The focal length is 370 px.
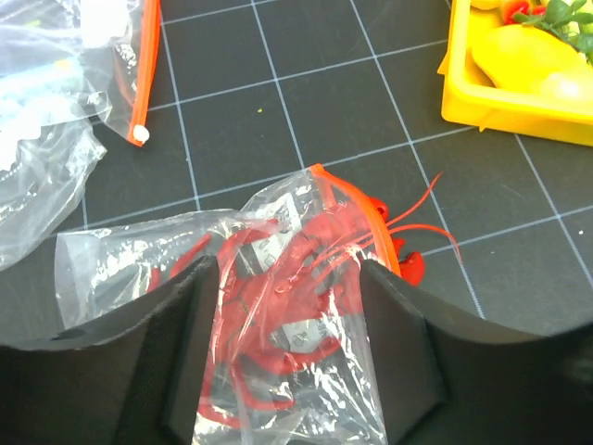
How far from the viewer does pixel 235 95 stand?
371 mm

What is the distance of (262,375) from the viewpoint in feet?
0.888

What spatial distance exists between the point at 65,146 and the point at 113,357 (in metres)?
0.322

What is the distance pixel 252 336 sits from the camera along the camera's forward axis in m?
0.264

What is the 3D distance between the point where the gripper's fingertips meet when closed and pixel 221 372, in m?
0.162

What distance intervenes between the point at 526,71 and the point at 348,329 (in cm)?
27.8

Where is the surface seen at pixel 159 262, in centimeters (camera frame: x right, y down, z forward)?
(-11.8, 3.3, 31.2)

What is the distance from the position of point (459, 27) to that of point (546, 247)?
0.210 m

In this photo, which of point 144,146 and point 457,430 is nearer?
point 457,430

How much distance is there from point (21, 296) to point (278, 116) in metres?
0.282

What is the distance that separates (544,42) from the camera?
325 mm

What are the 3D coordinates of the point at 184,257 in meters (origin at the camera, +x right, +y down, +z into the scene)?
(-0.094, 0.027, 0.305)

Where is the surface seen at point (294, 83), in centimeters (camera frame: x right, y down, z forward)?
(-0.3, -14.5, 37.5)

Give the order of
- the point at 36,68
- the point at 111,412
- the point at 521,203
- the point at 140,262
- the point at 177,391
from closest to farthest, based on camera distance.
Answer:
the point at 111,412
the point at 177,391
the point at 140,262
the point at 521,203
the point at 36,68

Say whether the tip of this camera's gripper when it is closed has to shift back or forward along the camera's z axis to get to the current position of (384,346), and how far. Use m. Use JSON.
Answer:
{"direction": "back", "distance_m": 0.032}

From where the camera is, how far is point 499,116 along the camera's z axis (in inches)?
12.93

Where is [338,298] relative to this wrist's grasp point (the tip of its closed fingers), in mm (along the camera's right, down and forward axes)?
(35, 39, 132)

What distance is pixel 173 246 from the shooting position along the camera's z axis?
1.042 ft

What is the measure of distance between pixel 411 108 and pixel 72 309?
1.198ft

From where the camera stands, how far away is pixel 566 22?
1.151 feet

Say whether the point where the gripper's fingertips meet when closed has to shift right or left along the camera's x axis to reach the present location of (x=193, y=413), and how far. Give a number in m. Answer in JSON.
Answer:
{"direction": "left", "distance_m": 0.030}

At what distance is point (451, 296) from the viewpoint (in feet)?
1.013

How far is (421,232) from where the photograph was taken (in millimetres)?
326

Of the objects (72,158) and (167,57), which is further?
(167,57)

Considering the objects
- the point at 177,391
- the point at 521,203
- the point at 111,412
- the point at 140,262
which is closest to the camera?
the point at 111,412

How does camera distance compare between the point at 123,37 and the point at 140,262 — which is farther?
the point at 123,37

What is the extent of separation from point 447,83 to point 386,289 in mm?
262
